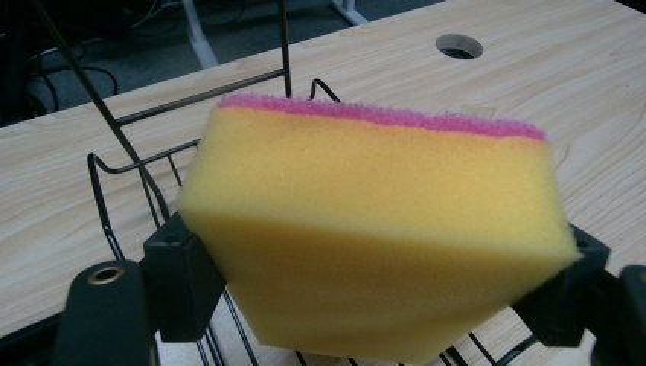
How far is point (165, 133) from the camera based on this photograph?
0.870ft

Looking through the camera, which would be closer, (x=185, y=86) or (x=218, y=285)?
(x=218, y=285)

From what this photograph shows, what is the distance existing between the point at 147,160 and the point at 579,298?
0.212 metres

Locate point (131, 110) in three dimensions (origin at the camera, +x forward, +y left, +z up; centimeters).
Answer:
(28.0, 16.3, 6.2)

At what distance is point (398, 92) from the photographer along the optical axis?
0.303m

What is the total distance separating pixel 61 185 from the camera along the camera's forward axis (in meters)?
0.232

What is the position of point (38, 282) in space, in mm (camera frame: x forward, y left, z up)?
(190, 165, -58)

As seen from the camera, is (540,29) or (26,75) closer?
(540,29)

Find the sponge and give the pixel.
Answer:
(374, 229)

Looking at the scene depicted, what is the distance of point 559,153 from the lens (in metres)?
0.262

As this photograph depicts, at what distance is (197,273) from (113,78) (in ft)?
5.253

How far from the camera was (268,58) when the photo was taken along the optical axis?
32.9 centimetres

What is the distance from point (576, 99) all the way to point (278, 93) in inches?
10.83

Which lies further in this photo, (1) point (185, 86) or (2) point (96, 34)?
(2) point (96, 34)

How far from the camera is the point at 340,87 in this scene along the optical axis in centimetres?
30.5

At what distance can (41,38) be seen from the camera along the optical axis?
4.854ft

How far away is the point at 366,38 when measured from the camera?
1.165 feet

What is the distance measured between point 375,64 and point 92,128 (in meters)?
0.258
